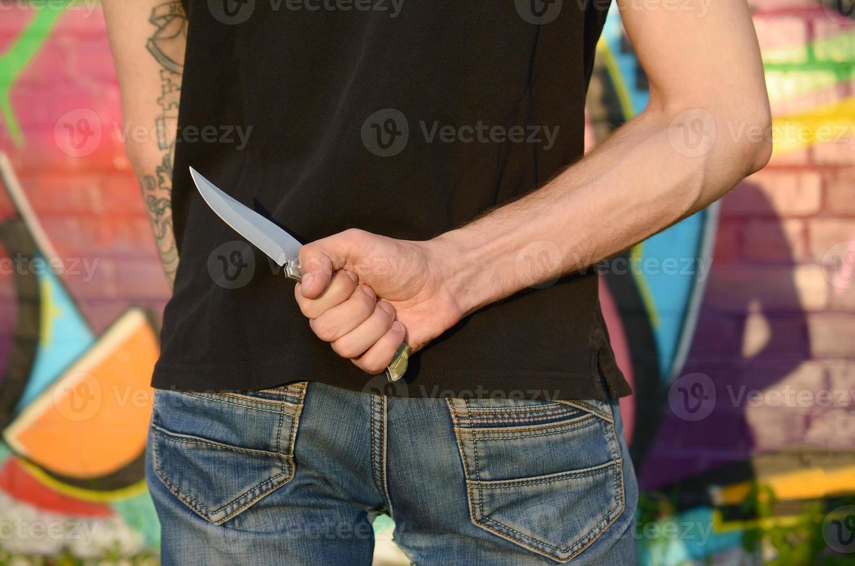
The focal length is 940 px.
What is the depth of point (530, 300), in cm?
80.6
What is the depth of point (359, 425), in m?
0.77
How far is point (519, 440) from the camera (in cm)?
76.1
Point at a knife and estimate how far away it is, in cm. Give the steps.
Location: (272, 246)
Edges: (190, 169), (405, 368)
Size in pixels = sqrt((405 - 190)^2 + (368 - 169)^2) = 293 px
Real size: about 23.0 cm
Depth = focal length * real size / size in pixels = 940 * 23.0 / 293 = 73.8 cm
